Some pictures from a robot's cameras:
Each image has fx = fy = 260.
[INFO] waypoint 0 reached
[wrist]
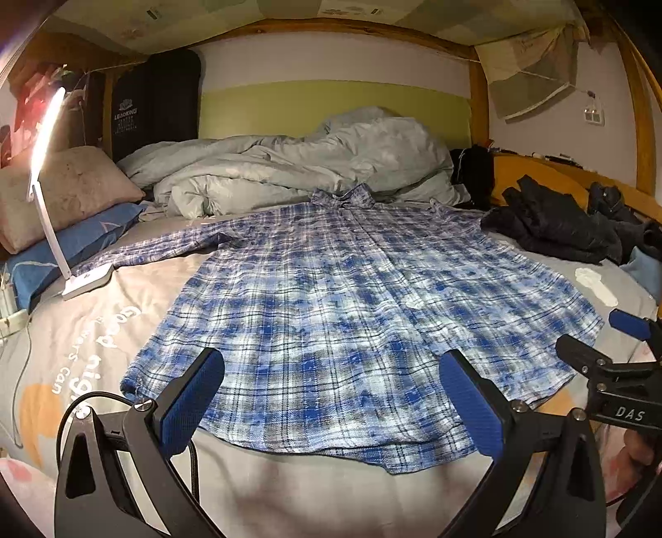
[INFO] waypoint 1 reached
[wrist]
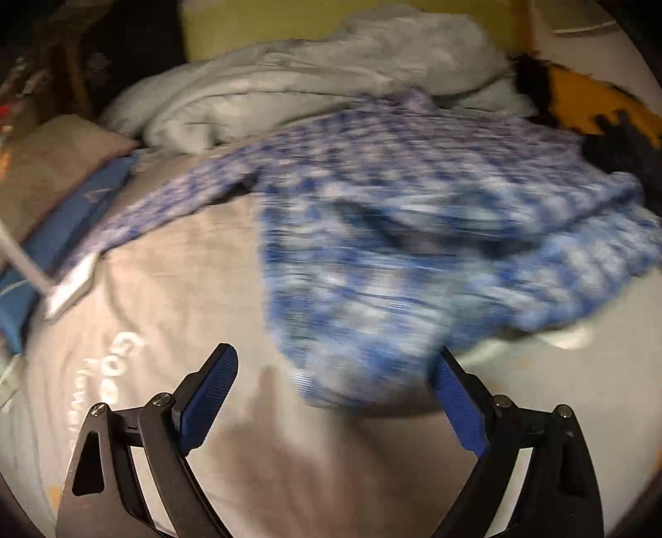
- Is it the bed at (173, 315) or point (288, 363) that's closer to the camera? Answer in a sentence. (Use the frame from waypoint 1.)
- The nearer one is point (288, 363).
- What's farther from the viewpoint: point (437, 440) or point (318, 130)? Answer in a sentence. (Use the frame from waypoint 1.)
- Point (318, 130) is farther.
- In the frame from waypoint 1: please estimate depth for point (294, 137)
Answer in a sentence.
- Its depth is about 18.2 in.
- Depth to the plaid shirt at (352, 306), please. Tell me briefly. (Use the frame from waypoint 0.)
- 12.3 in.
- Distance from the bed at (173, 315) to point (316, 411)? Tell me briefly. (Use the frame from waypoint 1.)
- roughly 5.6 in
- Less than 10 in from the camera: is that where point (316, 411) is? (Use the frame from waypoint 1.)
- Yep.
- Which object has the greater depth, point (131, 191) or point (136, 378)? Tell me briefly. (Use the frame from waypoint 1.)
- Point (131, 191).
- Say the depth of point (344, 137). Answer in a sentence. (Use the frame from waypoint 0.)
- Its depth is about 32.5 in.
